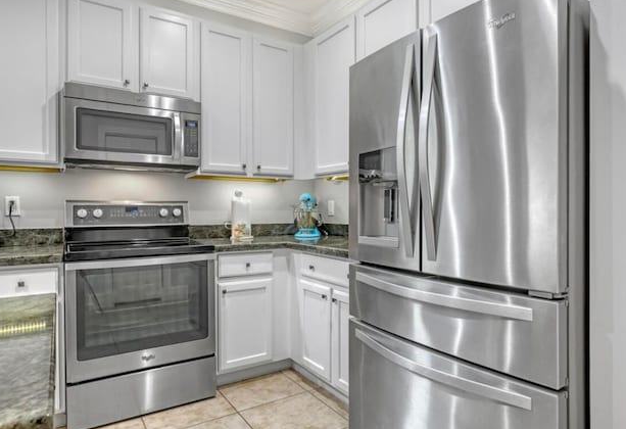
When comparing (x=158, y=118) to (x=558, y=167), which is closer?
(x=558, y=167)

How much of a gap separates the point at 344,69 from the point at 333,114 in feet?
0.91

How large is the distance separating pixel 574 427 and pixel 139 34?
264 cm

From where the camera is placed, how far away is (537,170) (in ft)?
3.51

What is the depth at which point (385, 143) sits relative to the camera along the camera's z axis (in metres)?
1.54

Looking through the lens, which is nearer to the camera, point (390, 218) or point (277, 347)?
point (390, 218)

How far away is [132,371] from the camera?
207cm

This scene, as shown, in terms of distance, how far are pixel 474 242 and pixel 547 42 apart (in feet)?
1.84

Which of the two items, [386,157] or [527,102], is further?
[386,157]

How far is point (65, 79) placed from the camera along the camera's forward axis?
7.08 feet

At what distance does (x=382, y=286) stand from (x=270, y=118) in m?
1.67

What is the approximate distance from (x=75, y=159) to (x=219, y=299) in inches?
41.8

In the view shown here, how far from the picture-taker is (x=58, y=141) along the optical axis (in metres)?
2.13

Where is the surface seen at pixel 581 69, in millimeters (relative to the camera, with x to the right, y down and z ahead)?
(722, -388, 1102)

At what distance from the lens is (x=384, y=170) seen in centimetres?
157

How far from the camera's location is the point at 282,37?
3069mm

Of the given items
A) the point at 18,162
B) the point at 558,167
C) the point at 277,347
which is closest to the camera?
the point at 558,167

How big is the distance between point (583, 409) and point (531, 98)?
840mm

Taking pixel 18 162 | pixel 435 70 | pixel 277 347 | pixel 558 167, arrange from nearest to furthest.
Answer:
pixel 558 167, pixel 435 70, pixel 18 162, pixel 277 347

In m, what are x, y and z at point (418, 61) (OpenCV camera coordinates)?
(0.36, -0.52, 1.38)

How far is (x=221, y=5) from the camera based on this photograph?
2.77m

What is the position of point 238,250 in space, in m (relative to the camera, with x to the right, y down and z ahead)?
(-0.43, 0.21, 2.35)

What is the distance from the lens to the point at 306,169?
2865mm
